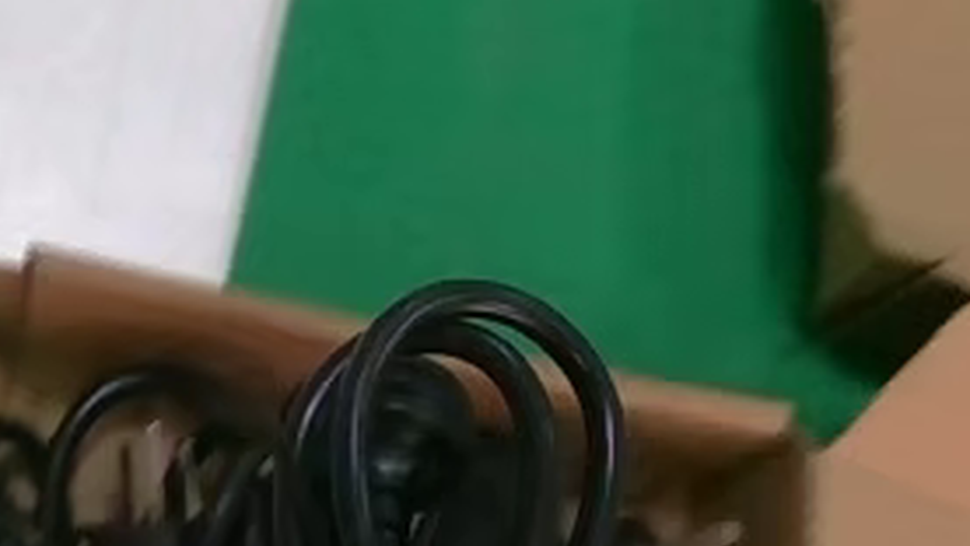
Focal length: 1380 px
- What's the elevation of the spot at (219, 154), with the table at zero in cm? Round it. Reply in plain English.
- The spot at (219, 154) is 0 centimetres above the table.
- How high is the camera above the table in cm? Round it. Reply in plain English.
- The lens's height over the table is 33 centimetres.
